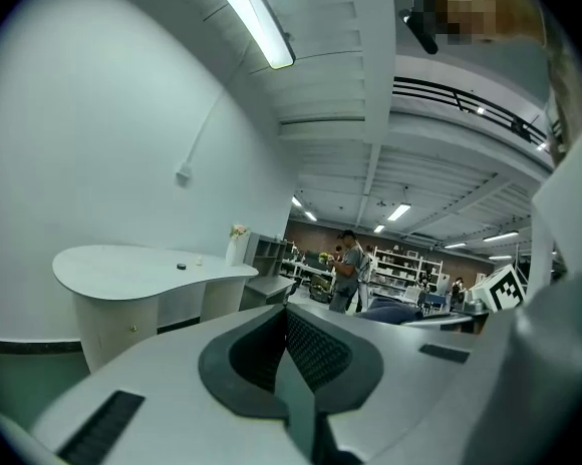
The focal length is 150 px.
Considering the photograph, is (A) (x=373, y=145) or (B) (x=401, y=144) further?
(A) (x=373, y=145)

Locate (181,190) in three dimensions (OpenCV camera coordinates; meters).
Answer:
(-0.794, -0.305, 0.926)

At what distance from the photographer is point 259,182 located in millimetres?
1786

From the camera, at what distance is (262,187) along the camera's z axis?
1865mm

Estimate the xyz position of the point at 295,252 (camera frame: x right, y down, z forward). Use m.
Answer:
(0.151, 0.652, 4.995)

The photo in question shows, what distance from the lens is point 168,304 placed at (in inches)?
37.24

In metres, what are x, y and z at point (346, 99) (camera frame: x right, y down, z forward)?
(0.607, -1.416, 1.262)

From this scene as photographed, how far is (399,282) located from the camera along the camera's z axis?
4.90 m

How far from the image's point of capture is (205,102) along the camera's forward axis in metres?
0.87

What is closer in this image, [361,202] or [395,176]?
[395,176]

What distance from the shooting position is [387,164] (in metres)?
2.26

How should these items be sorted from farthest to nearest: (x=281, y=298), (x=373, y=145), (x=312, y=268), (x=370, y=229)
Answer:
1. (x=370, y=229)
2. (x=312, y=268)
3. (x=281, y=298)
4. (x=373, y=145)

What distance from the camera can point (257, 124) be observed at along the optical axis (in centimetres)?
148.5

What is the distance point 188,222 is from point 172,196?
0.791 feet

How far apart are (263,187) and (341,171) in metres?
1.85

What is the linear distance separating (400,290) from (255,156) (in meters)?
6.37

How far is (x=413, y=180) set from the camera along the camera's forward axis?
2.38m

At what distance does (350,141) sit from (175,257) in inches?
99.91

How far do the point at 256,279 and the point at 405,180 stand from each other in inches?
126.47

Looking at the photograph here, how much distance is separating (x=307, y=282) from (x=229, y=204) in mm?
4118

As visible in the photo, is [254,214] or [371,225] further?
[371,225]

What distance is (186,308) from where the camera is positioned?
1115mm

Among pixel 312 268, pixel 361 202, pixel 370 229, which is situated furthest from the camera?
pixel 370 229
